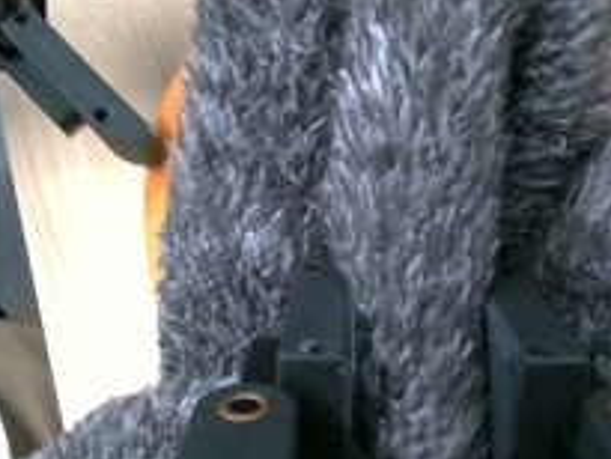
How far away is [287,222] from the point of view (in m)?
0.092

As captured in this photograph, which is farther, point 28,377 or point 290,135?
point 28,377

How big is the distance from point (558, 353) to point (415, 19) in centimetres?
4.3

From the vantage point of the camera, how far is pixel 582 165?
0.093 meters

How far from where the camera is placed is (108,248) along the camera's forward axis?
260mm

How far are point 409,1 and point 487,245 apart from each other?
0.103ft

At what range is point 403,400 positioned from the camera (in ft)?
0.257

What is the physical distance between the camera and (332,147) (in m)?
0.087

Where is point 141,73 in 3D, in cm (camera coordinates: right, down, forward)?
(-7.8, -7.5, 31.7)

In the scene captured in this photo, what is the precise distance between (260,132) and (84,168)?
22.1cm

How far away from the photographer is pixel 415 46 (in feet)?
0.259

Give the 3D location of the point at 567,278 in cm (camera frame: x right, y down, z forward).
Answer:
(3.8, 0.7, 9.2)

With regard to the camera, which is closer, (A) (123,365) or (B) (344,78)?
(B) (344,78)

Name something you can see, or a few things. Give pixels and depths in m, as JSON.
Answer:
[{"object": "grey fuzzy cloth", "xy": [424, 123], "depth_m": 0.079}]

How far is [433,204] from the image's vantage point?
0.079 metres

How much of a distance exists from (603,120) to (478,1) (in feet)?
0.092

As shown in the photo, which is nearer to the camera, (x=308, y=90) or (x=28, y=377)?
(x=308, y=90)

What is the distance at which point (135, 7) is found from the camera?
35.3 cm
